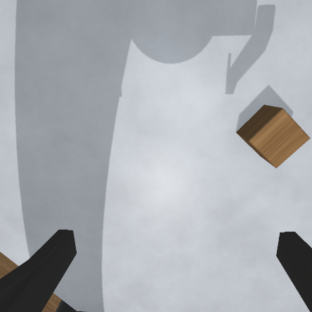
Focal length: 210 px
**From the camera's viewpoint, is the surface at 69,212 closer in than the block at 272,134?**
No

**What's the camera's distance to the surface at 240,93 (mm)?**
186 millimeters

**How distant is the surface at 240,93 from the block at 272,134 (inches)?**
1.9 inches

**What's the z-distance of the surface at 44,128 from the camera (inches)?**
8.1 inches

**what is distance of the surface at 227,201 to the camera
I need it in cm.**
21.9 centimeters

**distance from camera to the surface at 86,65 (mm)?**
186 millimeters

